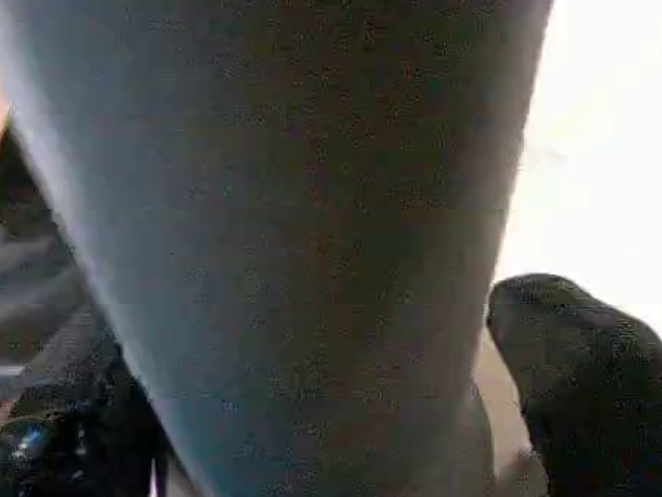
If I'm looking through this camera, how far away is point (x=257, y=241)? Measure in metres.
0.048 metres
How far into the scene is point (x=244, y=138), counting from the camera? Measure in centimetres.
4.2 centimetres
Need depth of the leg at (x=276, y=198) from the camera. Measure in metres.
0.045 metres
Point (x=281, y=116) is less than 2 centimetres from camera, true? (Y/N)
N
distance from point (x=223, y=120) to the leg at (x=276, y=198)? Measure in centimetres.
0.7 centimetres
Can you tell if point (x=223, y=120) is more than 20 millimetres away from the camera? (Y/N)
Y
